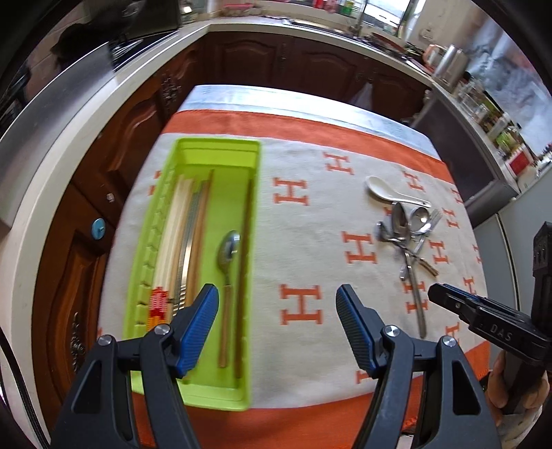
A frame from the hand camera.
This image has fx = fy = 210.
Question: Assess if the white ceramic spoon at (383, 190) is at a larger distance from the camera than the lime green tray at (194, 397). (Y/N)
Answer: Y.

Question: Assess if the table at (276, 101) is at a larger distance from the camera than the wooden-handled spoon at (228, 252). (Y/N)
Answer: Y.

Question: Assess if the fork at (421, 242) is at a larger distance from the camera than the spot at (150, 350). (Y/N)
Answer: Y.

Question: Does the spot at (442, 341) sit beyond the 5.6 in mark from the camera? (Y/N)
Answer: N.

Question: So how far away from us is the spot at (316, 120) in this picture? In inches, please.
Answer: Its depth is about 15.0 in.

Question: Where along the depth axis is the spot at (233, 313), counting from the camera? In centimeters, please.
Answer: It's roughly 20.7 cm from the lens.

